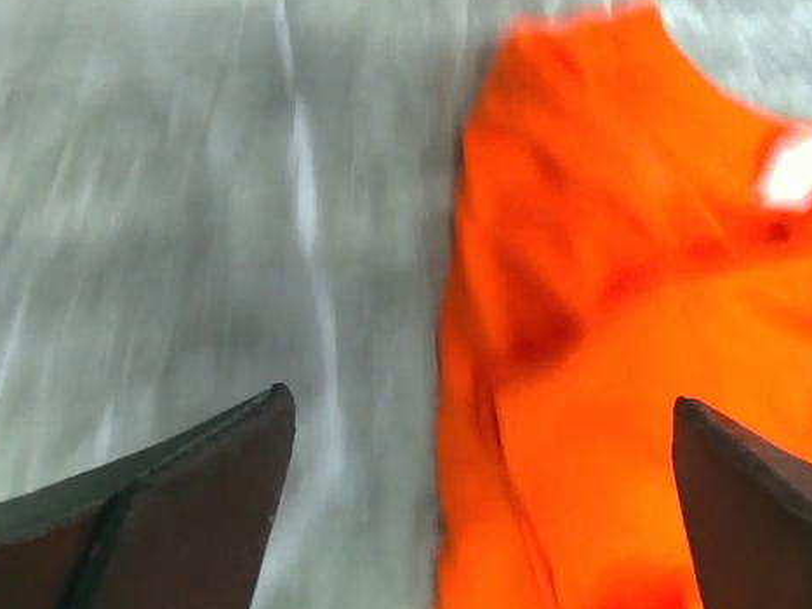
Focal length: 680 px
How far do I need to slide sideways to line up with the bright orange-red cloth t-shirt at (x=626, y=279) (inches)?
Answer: Right by 1.7 inches
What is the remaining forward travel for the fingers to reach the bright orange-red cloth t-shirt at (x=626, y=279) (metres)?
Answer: Around 0.066 metres
